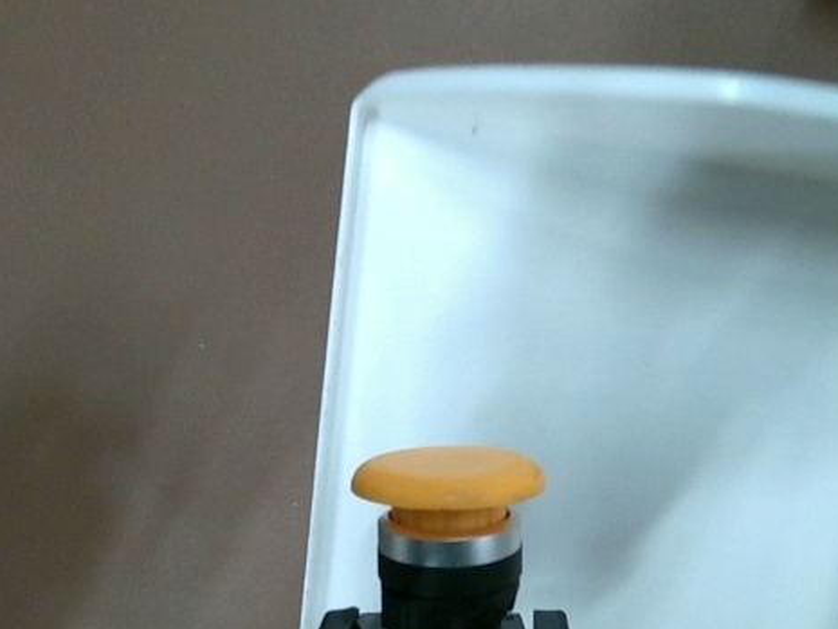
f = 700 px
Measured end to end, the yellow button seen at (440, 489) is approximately 3.7 centimetres.
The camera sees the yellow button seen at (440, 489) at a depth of 13.3 centimetres.
